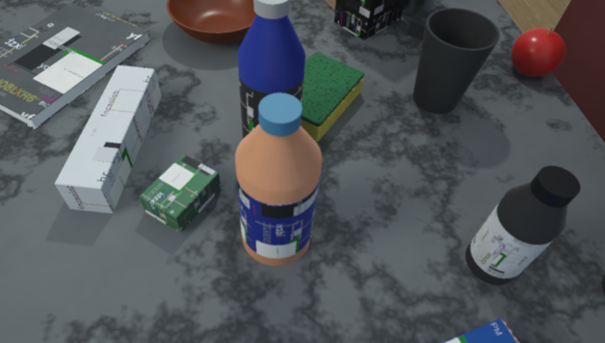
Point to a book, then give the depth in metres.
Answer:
(51,62), 0.555 metres

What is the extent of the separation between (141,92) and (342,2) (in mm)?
317

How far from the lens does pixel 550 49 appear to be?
0.57 metres

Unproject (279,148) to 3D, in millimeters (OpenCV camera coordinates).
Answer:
(-16, -16, 316)

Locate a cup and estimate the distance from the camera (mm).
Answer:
[449, 62], 492 mm

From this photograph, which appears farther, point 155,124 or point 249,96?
point 155,124

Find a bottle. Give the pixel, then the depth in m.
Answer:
(522, 226), 0.355 m

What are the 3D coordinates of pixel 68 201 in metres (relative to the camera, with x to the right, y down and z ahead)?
(-0.230, 0.029, 0.432)

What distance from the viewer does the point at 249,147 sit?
32.9 cm

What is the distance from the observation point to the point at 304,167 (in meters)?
0.33

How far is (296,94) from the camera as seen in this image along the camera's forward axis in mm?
416

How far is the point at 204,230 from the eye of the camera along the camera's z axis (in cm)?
43.9

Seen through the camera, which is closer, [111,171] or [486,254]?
[486,254]

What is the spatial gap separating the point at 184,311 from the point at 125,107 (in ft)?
0.75

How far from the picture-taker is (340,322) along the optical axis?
1.284 feet

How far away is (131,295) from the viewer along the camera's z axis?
1.290ft

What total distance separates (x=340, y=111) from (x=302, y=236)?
201mm

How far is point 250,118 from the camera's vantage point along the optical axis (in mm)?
433

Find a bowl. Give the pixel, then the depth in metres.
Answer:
(213,11), 0.663 metres

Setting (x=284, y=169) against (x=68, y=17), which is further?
(x=68, y=17)

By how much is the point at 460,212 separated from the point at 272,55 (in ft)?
0.84
